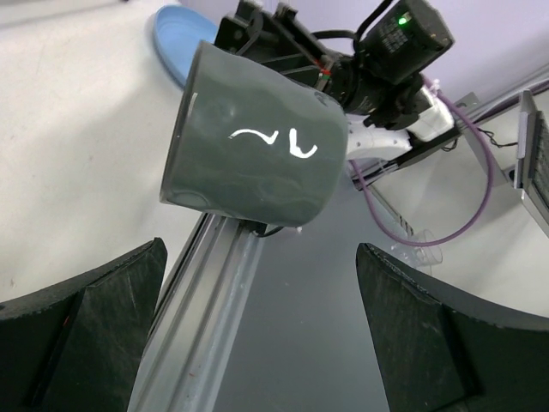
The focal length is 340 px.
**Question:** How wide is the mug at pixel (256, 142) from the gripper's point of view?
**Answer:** I'd say 8.5 cm.

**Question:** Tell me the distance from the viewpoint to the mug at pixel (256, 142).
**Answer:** Somewhere near 15.6 cm.

